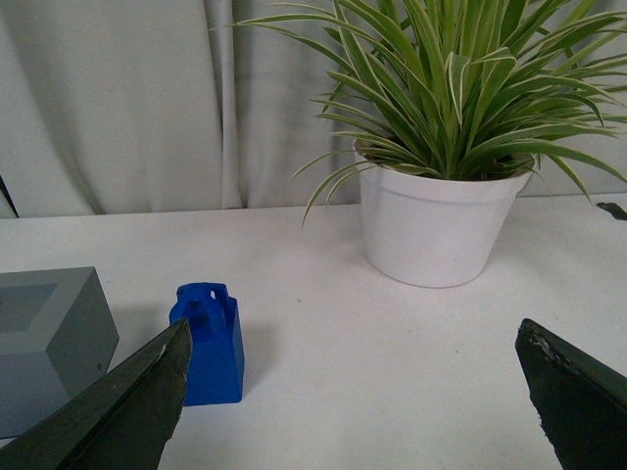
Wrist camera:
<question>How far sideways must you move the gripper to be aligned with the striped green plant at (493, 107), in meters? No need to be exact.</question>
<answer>0.14 m right.</answer>
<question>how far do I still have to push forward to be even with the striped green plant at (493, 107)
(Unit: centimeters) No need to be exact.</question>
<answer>About 26 cm.</answer>
